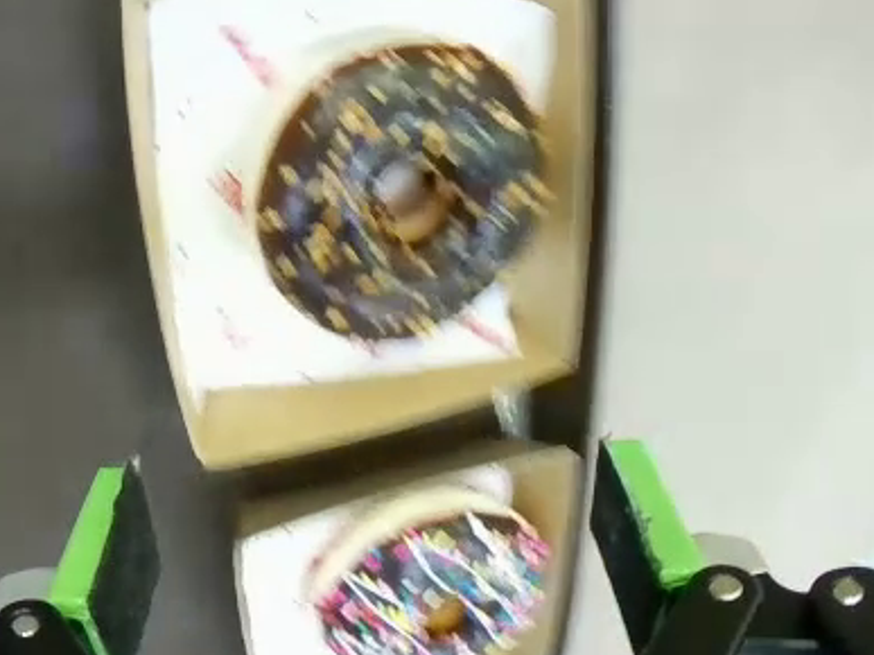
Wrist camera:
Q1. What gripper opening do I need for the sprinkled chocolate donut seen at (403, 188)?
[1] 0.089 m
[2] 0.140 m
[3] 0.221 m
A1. 1

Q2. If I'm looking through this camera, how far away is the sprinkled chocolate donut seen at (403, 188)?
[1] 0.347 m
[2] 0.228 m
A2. 2

